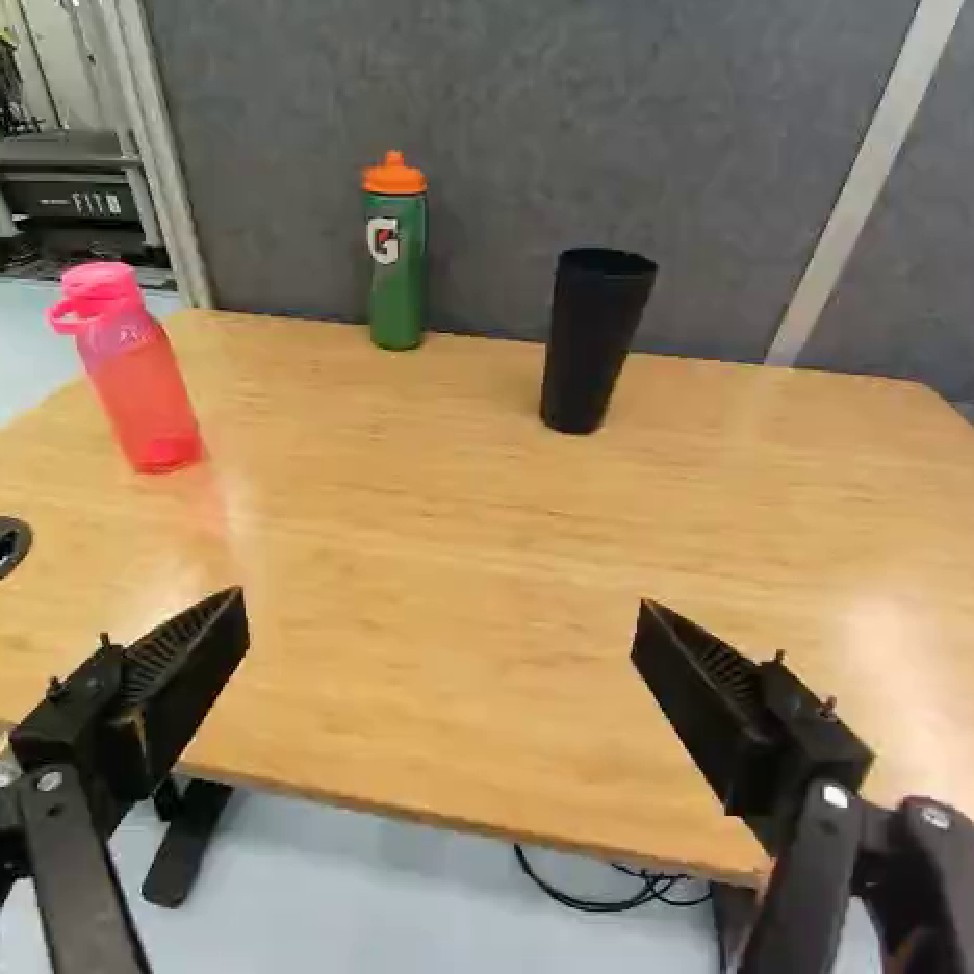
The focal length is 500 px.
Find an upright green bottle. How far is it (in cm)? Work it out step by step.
Position in the image: (400, 269)
Opposite edges: (369, 250), (427, 250)
Size in pixels = 427 - 369 = 58 px
True size ≈ 7.0 cm
Depth = focal length × true size / size in pixels = 500 × 7.0 / 58 = 60.3 cm
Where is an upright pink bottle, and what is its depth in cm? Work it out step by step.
Position in the image: (138, 390)
Opposite edges: (91, 386), (171, 346)
Size in pixels = √((171 - 91)² + (386 - 346)²) = 89 px
True size ≈ 6.9 cm
Depth = focal length × true size / size in pixels = 500 × 6.9 / 89 = 38.8 cm
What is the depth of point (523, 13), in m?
0.516
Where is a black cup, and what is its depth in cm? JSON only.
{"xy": [596, 342], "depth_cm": 46.0}
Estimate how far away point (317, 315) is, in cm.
76.3
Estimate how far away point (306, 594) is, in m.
0.364
